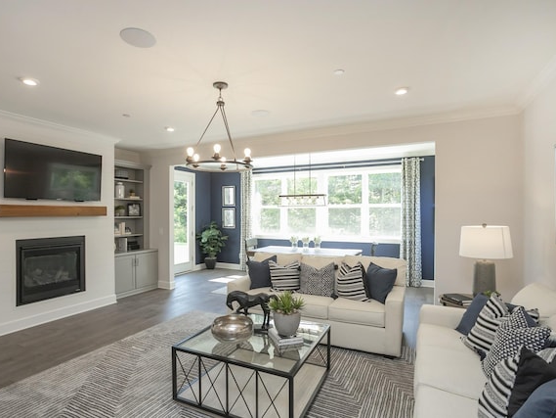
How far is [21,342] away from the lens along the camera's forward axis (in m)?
3.54

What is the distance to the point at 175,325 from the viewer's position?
4068 millimetres

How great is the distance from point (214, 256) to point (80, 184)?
4143 mm

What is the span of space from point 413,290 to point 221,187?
530 centimetres

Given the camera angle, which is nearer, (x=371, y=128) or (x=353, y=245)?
(x=371, y=128)

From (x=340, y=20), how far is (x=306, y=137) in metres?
2.79

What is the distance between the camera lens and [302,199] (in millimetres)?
6368

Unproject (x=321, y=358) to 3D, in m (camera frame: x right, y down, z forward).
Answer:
(0.44, 1.49, 3.11)

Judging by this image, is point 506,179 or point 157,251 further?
point 157,251

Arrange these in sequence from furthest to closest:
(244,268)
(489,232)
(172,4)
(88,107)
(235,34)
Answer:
(244,268)
(88,107)
(489,232)
(235,34)
(172,4)

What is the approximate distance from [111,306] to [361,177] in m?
5.64

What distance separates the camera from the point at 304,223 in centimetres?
787

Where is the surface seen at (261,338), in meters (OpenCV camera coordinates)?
(-0.15, 1.11, 2.65)

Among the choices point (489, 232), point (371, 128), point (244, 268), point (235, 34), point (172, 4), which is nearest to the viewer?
point (172, 4)

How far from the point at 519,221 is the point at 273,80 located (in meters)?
3.27

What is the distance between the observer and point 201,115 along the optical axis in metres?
3.99

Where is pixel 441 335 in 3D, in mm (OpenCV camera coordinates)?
(1326, 1028, 2569)

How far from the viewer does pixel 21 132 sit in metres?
3.98

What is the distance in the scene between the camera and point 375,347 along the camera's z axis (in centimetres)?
325

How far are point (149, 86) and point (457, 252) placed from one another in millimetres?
4095

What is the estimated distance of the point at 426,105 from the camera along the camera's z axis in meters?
3.68

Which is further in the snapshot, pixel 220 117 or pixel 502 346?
pixel 220 117

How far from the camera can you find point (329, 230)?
7532mm
